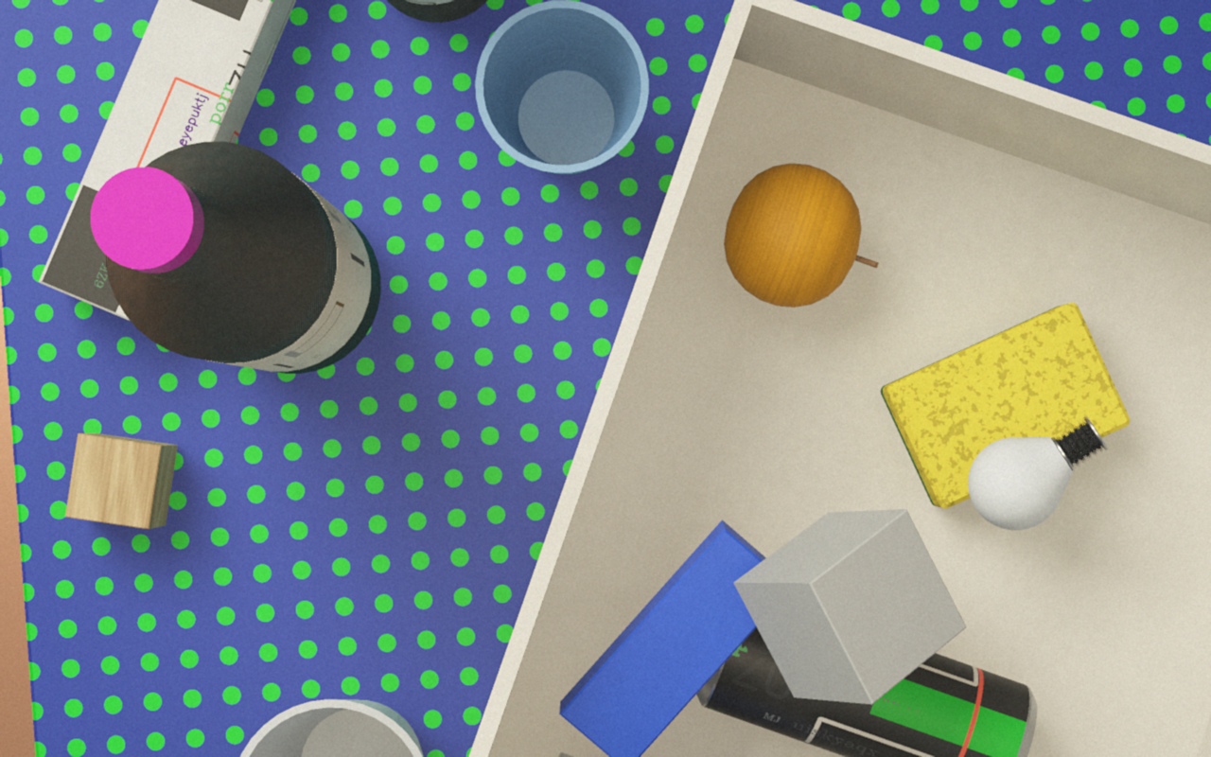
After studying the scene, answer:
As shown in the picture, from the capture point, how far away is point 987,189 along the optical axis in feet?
3.024

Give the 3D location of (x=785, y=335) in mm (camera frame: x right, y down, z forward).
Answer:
(78, -19, 920)

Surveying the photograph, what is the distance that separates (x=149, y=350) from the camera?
36.36 inches

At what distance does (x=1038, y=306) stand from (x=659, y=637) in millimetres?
226

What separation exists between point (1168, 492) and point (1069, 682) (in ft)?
0.303

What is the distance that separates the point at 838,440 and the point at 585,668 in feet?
0.482

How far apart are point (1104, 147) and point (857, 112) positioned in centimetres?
12.3

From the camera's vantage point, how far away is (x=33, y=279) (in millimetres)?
924

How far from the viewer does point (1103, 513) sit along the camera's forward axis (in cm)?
91.8

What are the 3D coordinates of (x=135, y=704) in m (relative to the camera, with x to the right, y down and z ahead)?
(-0.203, 0.141, 0.920)

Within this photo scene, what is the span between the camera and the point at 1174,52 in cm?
92.6

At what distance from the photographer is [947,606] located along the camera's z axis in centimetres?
81.3

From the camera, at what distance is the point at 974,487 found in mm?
866

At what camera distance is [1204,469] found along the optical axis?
91.9 centimetres
